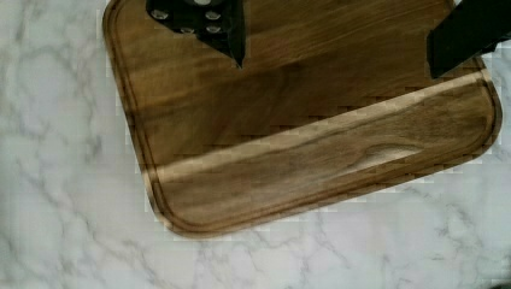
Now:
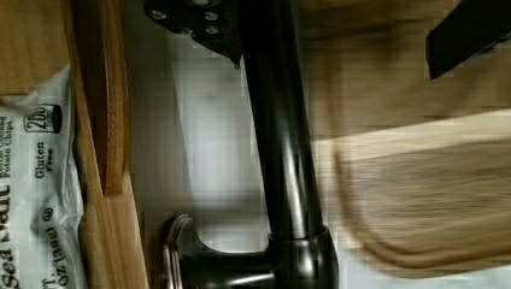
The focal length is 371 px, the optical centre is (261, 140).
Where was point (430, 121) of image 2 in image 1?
[202, 155]
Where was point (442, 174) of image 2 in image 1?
[213, 181]
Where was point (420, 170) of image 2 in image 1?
[200, 181]
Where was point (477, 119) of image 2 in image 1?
[227, 150]
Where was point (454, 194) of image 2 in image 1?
[221, 192]
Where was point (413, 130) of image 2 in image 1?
[194, 161]
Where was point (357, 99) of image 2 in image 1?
[162, 149]
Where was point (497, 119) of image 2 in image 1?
[237, 149]
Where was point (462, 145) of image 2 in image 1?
[221, 165]
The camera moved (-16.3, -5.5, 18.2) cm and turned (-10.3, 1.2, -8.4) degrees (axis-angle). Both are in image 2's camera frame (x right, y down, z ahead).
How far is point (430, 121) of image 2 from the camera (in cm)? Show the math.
In image 1: (202, 155)
Lens distortion: small
Corrected for the turn = (202, 155) rotated by (10.3, -1.2, 8.4) degrees = (197, 79)
Disparity in x = 197 - 430 = -233 px
Pixels from centre = 197 - 261 = -64 px
Depth = (focal length * move right - pixels from centre * move ahead) / disparity = (371 * (-16.3) - (-64) * 18.2) / (-233) = (-6047.3 - (-1164.8)) / (-233) = -4882.5 / (-233) = 21.0 cm
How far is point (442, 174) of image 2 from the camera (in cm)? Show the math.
In image 1: (213, 181)
Lens distortion: small
Corrected for the turn = (213, 181) rotated by (10.3, -1.2, 8.4) degrees = (205, 106)
Disparity in x = 205 - 442 = -237 px
Pixels from centre = 205 - 261 = -56 px
Depth = (focal length * move right - pixels from centre * move ahead) / disparity = (371 * (-16.3) - (-56) * 18.2) / (-237) = (-6047.3 - (-1019.2)) / (-237) = -5028.1 / (-237) = 21.2 cm
